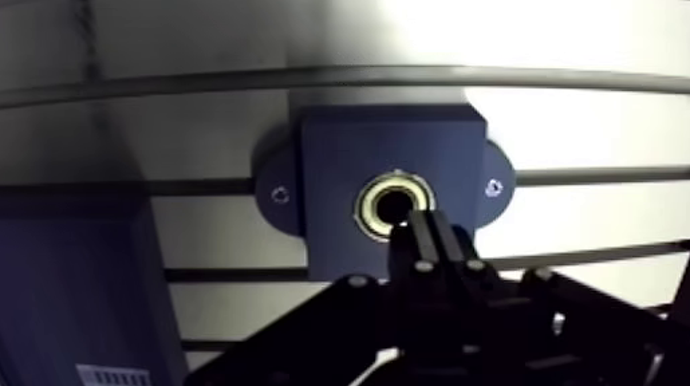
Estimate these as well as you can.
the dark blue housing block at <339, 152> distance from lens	201 mm.
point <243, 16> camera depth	199 mm.
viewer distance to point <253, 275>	262 mm.
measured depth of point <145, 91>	216 mm.
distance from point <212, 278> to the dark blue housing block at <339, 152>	108 mm.
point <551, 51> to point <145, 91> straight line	184 mm.
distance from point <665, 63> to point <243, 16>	203 mm.
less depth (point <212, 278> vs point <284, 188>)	Point <284, 188>.
